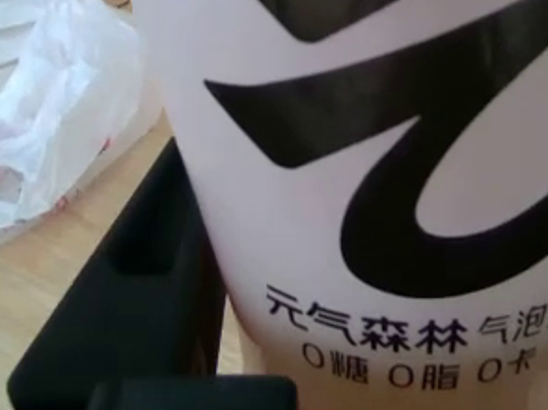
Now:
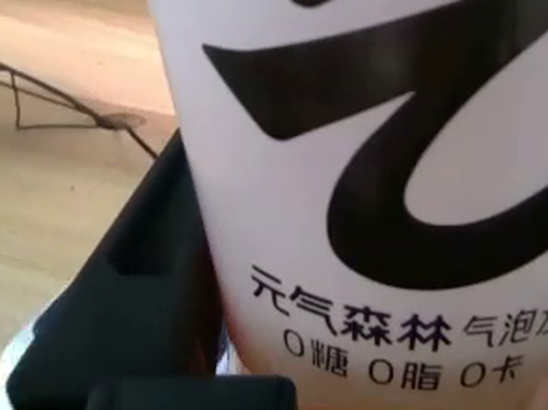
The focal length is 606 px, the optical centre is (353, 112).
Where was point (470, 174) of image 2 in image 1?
moved
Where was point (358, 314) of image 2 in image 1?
moved
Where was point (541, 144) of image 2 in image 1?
moved
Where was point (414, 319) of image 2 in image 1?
moved
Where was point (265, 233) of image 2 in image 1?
moved
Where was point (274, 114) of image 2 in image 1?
on the gripper
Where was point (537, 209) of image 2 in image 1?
on the gripper
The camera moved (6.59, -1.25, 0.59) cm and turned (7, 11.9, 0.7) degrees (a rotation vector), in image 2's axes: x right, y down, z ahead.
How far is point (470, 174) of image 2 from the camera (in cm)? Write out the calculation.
In image 1: it moved, so can't triangulate
Depth by eye ≈ 6.2 cm
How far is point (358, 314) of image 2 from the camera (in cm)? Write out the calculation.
In image 1: it moved, so can't triangulate
Depth by eye ≈ 7.3 cm
